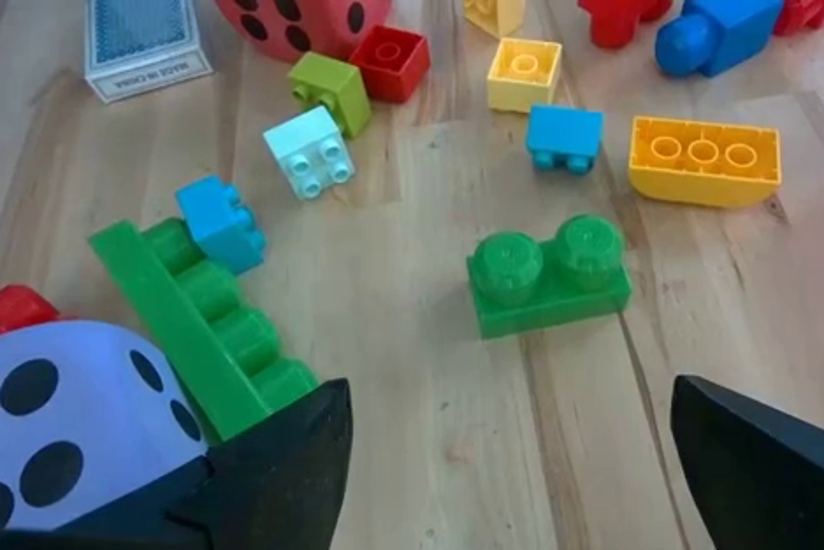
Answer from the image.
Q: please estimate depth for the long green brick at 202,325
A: about 8.7 inches
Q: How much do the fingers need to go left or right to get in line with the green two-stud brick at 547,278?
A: 0.7 inches to the right
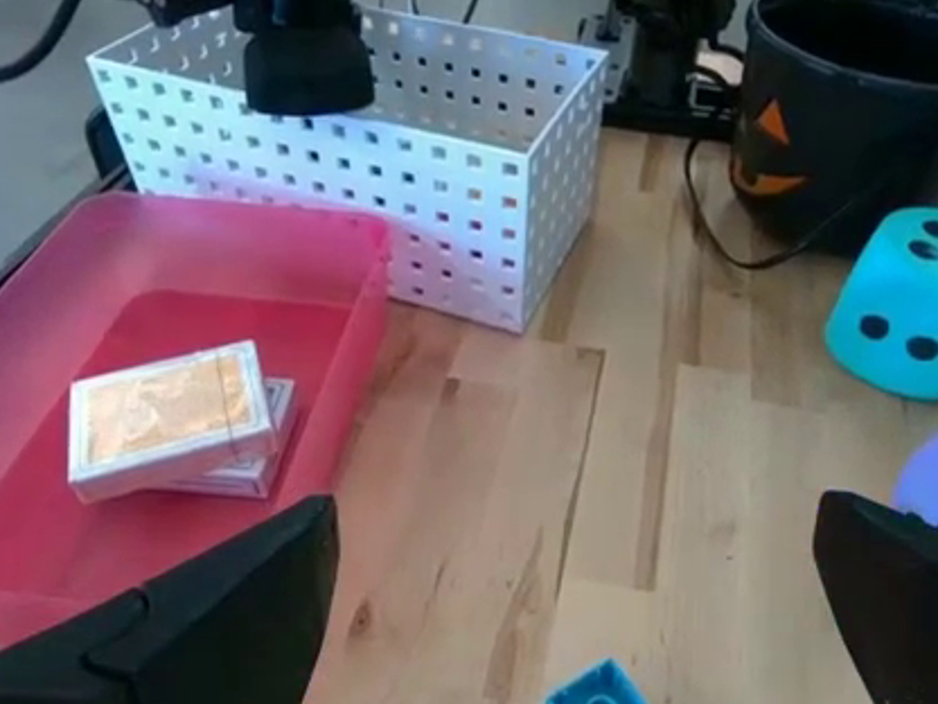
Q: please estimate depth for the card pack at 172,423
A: about 13.6 inches
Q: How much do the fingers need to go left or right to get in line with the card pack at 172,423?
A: 6.9 inches to the left
